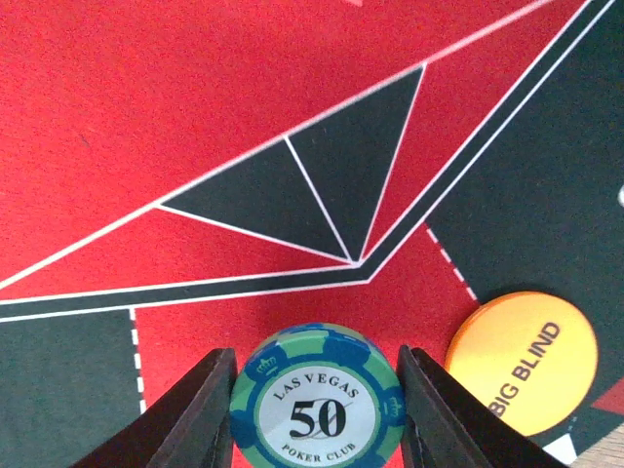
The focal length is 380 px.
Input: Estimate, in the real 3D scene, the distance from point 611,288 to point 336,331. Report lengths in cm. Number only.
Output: 9.7
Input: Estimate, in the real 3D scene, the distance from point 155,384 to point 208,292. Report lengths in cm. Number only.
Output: 3.3
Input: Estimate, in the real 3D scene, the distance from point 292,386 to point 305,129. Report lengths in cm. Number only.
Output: 6.5
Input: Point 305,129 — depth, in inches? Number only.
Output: 4.1
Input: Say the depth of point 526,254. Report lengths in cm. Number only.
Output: 11.5
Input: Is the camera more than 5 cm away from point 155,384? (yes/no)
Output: yes
